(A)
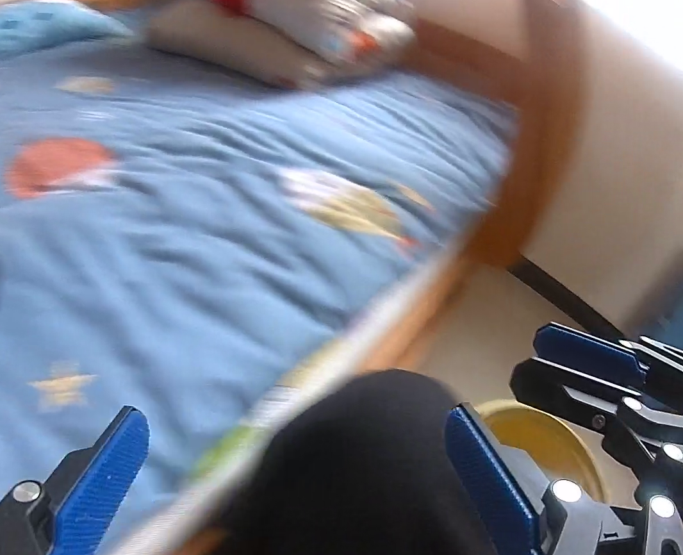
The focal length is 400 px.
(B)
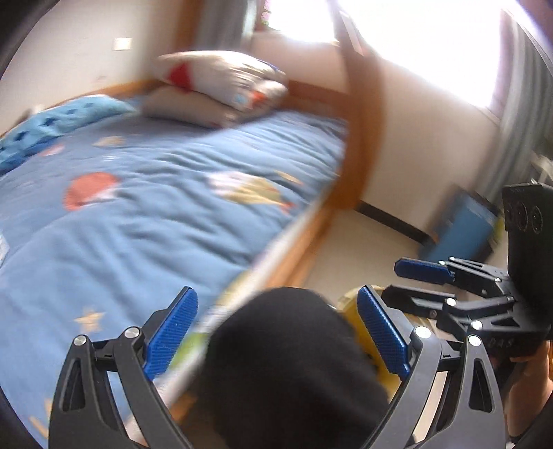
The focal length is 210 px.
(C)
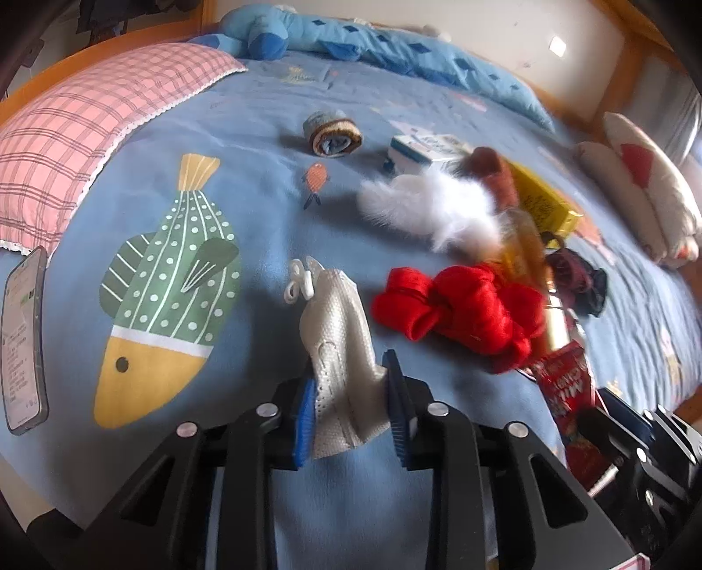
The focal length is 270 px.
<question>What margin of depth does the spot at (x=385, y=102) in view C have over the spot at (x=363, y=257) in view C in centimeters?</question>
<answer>approx. 25.7 cm</answer>
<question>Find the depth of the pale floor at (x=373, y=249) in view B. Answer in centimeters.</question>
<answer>approx. 97.7 cm</answer>
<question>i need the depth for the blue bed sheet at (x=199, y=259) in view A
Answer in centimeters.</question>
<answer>approx. 30.5 cm</answer>
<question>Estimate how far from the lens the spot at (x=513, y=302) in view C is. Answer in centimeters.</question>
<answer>approx. 14.1 cm</answer>
